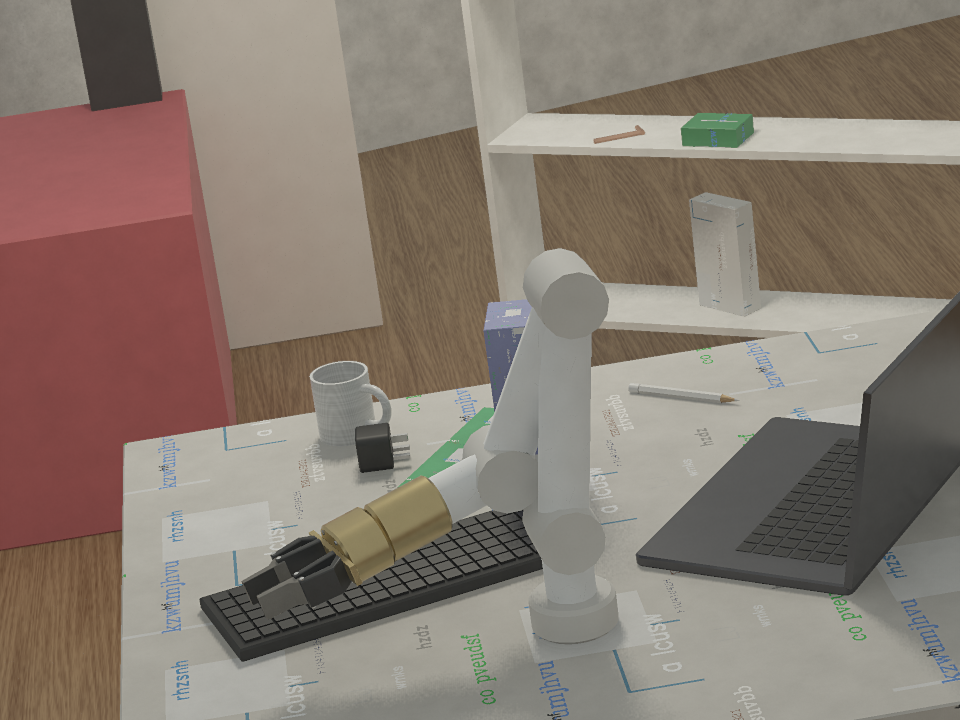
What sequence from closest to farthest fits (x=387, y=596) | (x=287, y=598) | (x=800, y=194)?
(x=287, y=598) < (x=387, y=596) < (x=800, y=194)

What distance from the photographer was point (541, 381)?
2.358 metres

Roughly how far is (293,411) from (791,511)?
212.5 cm

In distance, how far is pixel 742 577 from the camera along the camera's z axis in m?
2.495

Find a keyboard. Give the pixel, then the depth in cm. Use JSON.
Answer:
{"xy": [387, 593], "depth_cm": 253.0}

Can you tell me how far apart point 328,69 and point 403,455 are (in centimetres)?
202.5

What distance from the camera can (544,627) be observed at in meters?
2.428

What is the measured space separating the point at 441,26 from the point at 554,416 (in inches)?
144.38

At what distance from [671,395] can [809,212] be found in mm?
2379

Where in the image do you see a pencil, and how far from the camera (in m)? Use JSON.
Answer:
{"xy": [679, 393], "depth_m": 2.910}

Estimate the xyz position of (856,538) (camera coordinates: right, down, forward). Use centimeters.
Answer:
(34.8, 16.5, 241.3)

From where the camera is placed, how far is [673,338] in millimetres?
4711

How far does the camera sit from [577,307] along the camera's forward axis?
2309 mm

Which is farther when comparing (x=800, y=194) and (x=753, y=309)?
(x=800, y=194)

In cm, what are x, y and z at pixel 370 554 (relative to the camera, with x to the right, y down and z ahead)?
(-9.9, 17.7, 237.3)

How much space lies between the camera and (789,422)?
109.88 inches

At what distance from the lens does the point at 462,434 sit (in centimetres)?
279.7

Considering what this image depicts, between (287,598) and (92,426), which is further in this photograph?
(92,426)

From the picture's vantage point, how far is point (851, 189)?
5.323 m
